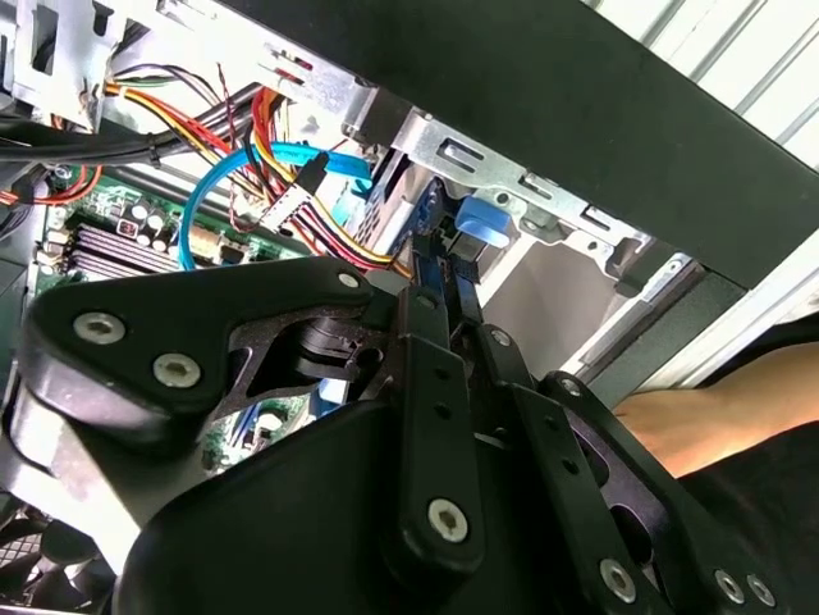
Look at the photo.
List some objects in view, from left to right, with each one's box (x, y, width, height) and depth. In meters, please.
- black cable: [0, 85, 261, 80]; 0.207 m
- black cable: [32, 31, 24, 41]; 0.209 m
- green motherboard: [36, 176, 269, 117]; 0.301 m
- black cable: [104, 101, 148, 63]; 0.237 m
- blue flat cable: [178, 142, 193, 128]; 0.185 m
- blue plastic latch: [456, 196, 56, 53]; 0.153 m

